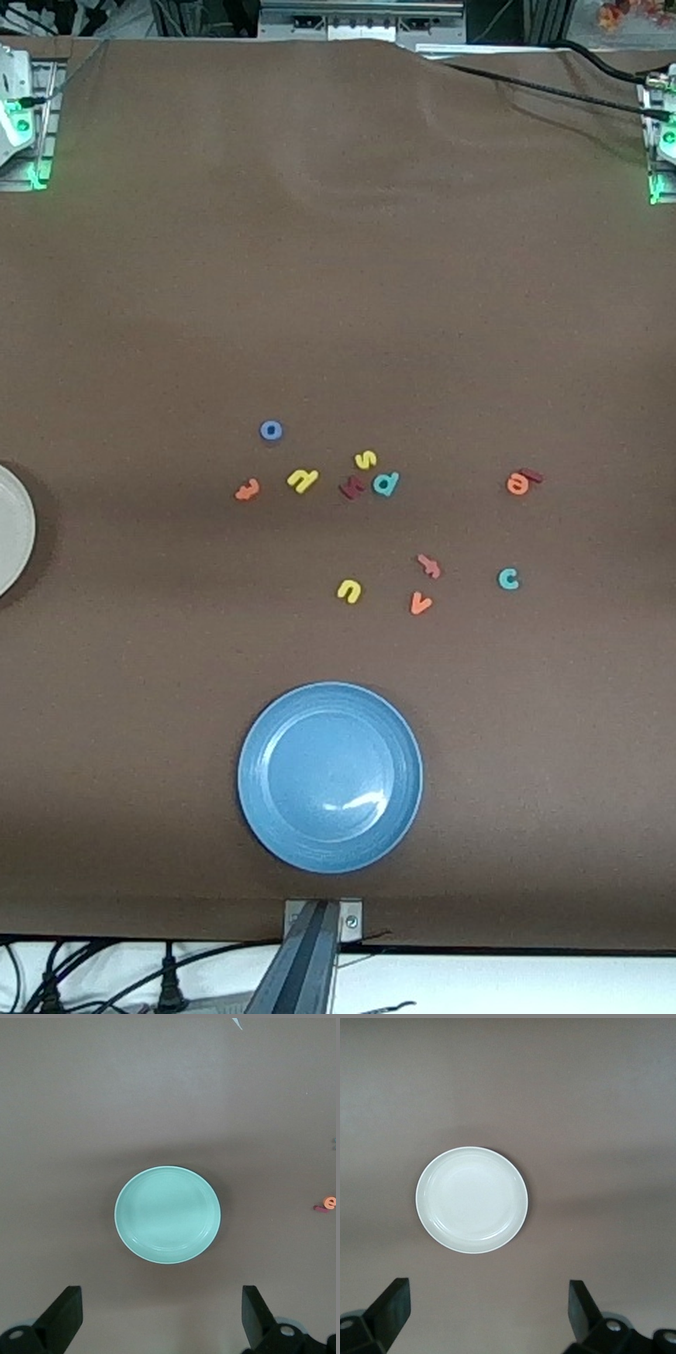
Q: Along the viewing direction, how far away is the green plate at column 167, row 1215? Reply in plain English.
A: Around 525 mm.
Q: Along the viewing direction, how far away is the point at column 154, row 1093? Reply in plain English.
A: Around 470 mm.
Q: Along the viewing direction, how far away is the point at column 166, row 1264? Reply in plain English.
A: Around 563 mm.
